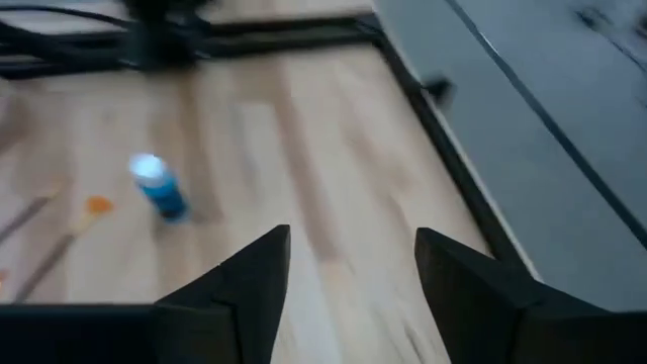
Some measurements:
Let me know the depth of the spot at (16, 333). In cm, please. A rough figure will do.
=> In camera coordinates, the spot at (16, 333) has a depth of 4 cm.
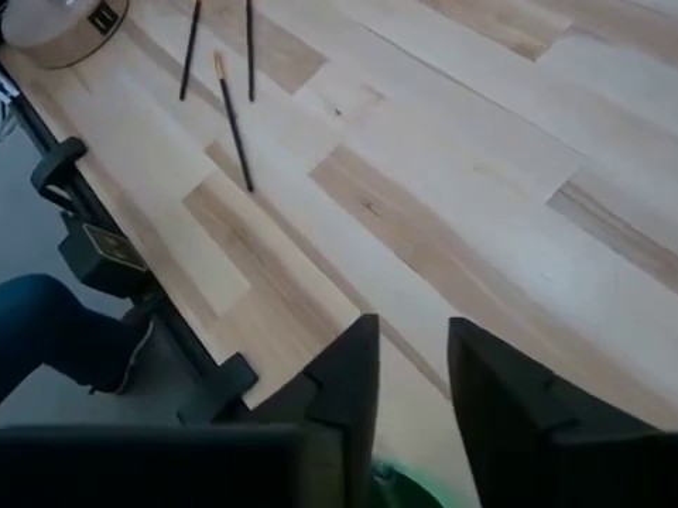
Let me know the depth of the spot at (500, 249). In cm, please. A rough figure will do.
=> In camera coordinates, the spot at (500, 249) has a depth of 29 cm.
